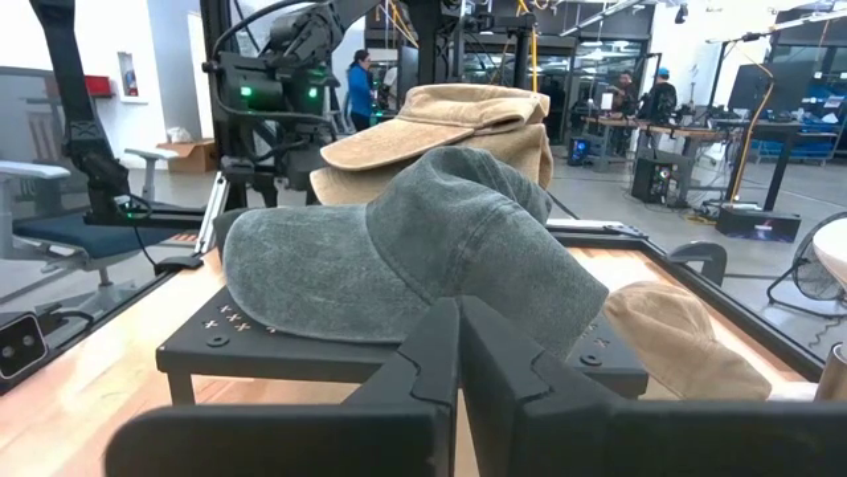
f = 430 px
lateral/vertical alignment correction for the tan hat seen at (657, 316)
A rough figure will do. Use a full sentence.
Pointing the fingers straight at the tan hat seen at (657, 316) calls for a shift of 8 inches to the right and 6 inches down.
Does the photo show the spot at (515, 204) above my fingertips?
Yes.
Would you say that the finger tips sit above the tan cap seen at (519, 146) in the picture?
No.
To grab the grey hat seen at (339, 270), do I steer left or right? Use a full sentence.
To grasp the grey hat seen at (339, 270), the jaws have to slide left.
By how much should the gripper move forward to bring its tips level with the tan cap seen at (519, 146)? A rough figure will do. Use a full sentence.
In the pointing direction, the distance still to close between the jaws and the tan cap seen at (519, 146) is 8 inches.
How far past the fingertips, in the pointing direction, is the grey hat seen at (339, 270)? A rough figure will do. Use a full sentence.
The approach depth from the fingertips to the grey hat seen at (339, 270) is about 4 inches.
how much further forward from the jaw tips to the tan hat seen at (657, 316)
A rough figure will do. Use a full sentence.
The along-axis distance from the fingertips to the tan hat seen at (657, 316) works out to 10 inches.
